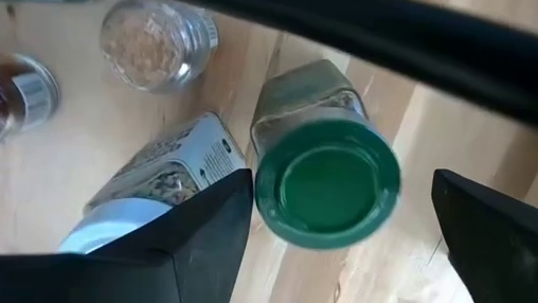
<question>Which should a helper touch first if told to work through the objects from right to left in this photo, the green-lidded jar seen at x=327, y=181 or the white-lidded jar seen at x=148, y=196?</question>
<answer>the green-lidded jar</answer>
<question>A guess about which side of the white-lidded jar seen at x=148, y=196 the green-lidded jar seen at x=327, y=181 is on turned out incorrect. Which side was guessed, left or right?</question>
<answer>left</answer>
